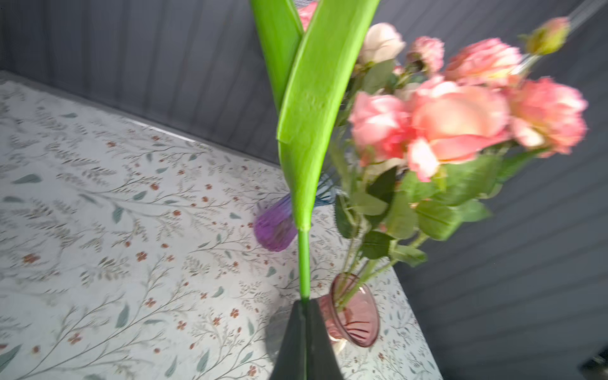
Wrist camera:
**how far away is the surface at (447,85) from the camera in this shot**
about 16.9 centimetres

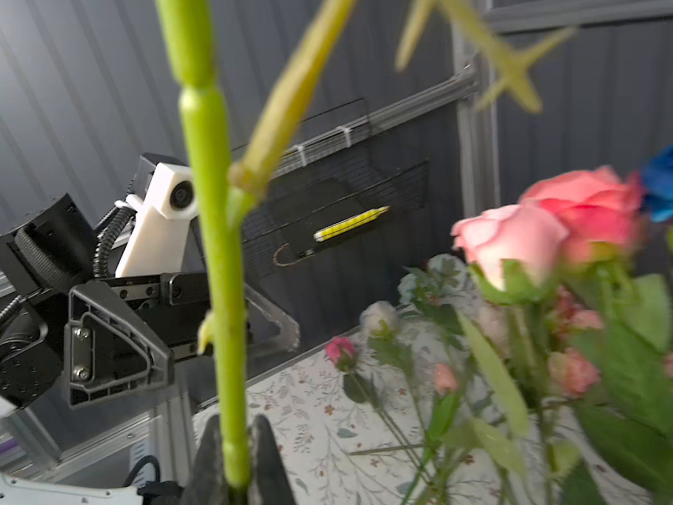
**how far away is the surface at (510,243) from the camera in this shot**
about 25.6 centimetres

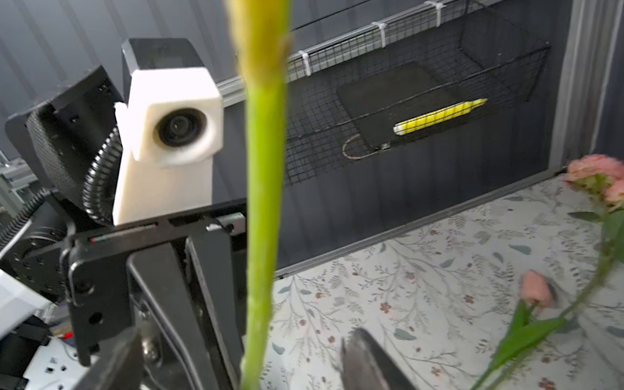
**how far away is the surface at (103,13) from the camera in this shot**
about 41.6 centimetres

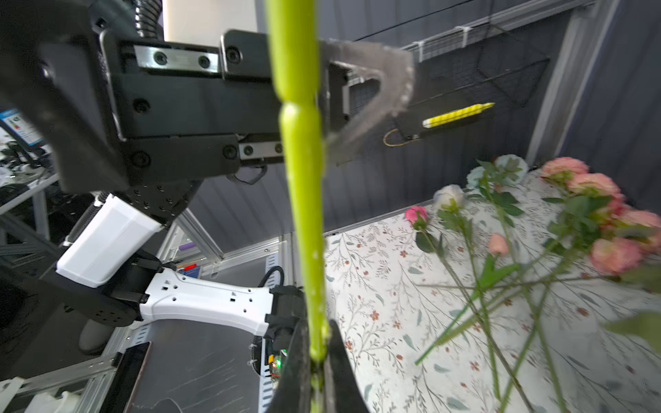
**how far away is the surface at (492,348) from the camera in this shot**
about 39.7 centimetres

